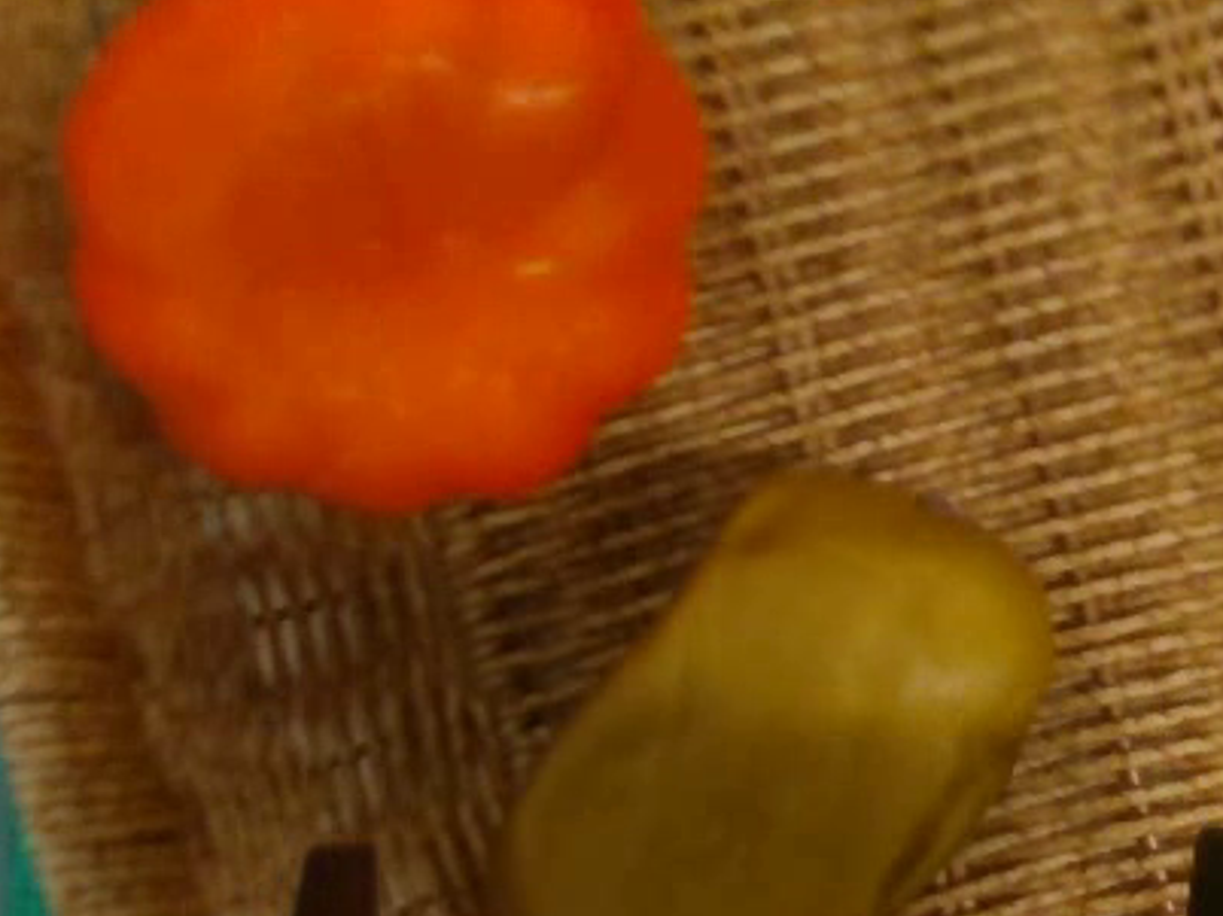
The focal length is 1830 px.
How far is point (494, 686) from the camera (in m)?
0.288
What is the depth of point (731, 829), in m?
0.235
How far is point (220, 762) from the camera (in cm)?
26.2
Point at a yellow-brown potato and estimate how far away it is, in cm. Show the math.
Location: (768, 786)
Edge pixels: (604, 684), (909, 896)
Apparent size = √((909 - 604)² + (896 - 684)²) = 371 px
Real size ≈ 4.7 cm
Distance = focal length · real size / apparent size = 1830 · 4.7 / 371 = 23.2 cm
